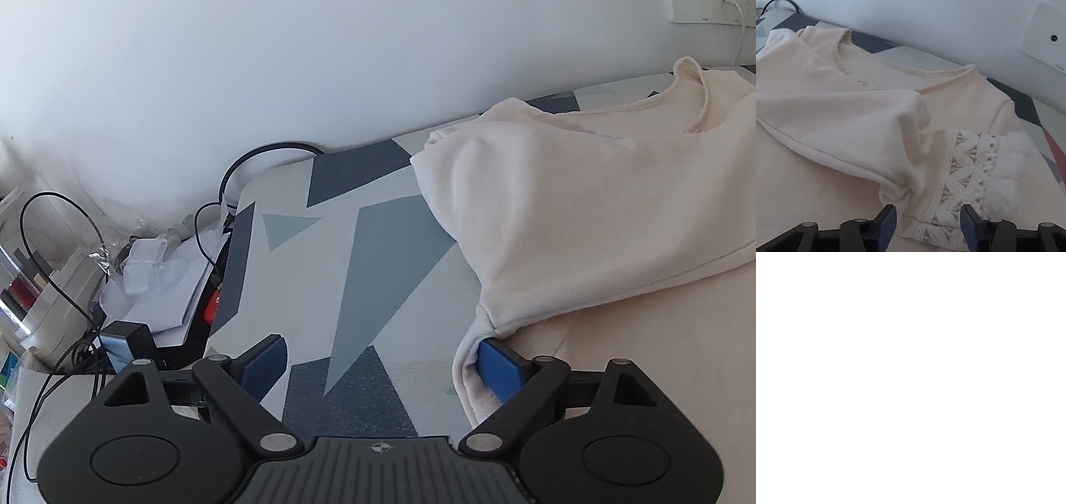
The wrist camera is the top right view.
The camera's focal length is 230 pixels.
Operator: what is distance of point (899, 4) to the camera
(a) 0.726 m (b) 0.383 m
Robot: (b) 0.383 m
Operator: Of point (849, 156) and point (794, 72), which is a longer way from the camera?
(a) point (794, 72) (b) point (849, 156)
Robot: (a) point (794, 72)
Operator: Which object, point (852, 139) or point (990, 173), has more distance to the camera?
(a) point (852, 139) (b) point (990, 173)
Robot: (a) point (852, 139)
